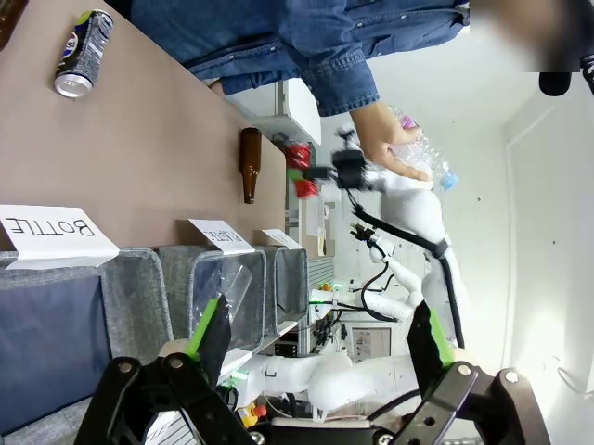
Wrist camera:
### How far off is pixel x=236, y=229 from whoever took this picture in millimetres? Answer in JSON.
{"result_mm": 827}

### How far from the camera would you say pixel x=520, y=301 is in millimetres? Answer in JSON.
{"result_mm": 2625}

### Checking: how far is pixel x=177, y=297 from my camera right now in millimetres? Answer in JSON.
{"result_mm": 472}

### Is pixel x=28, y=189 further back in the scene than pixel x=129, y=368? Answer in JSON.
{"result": true}

